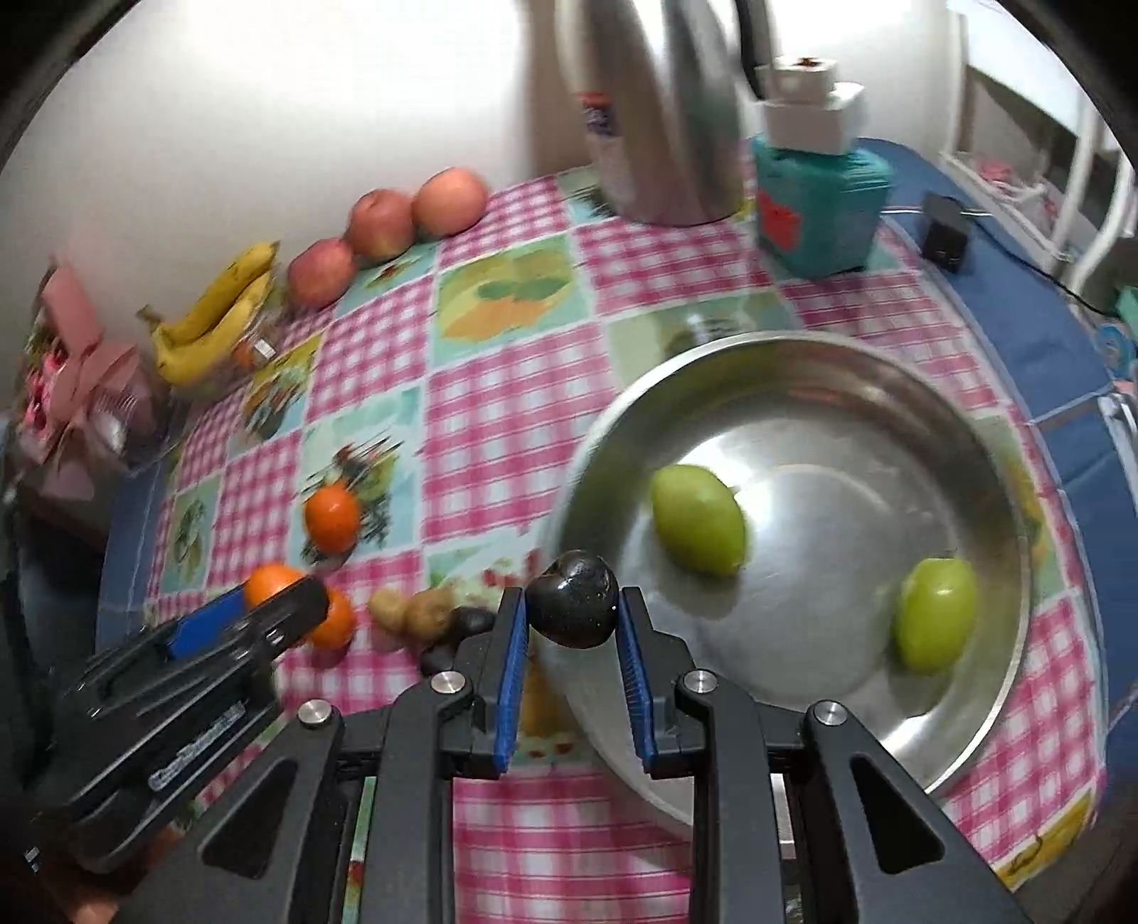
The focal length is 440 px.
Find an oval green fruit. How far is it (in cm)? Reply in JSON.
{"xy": [701, 527], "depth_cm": 16.5}
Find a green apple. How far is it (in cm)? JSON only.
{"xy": [926, 585], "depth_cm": 12.8}
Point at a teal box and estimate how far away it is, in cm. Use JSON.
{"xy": [819, 207], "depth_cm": 18.1}
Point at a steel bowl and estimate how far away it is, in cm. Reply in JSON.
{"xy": [855, 473], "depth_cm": 18.3}
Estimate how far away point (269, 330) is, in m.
0.359
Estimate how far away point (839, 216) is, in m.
0.182
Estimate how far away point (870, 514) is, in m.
0.173
